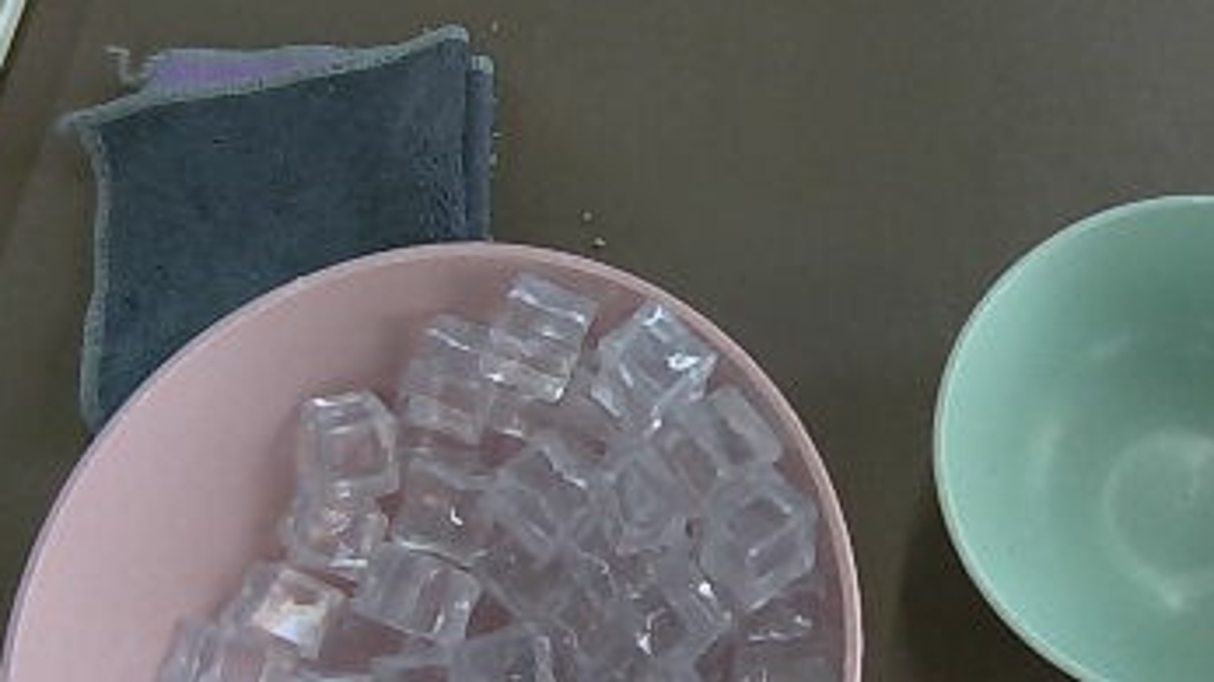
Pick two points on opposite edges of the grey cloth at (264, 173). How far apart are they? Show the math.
Physical size ~ 13.7 cm
Opposite edges: (96, 257), (487, 63)
Size in the image = sqrt((487 - 96)**2 + (257 - 63)**2) = 436 px
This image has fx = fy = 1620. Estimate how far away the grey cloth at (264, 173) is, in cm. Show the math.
Distance = focal length * physical size / size in the image = 1620 * 13.7 / 436 = 50.9 cm
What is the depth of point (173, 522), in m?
0.411
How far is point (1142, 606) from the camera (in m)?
0.429
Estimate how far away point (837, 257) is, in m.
0.488
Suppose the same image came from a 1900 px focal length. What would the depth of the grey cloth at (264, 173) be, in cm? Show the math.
Distance = focal length * physical size / size in the image = 1900 * 13.7 / 436 = 59.7 cm
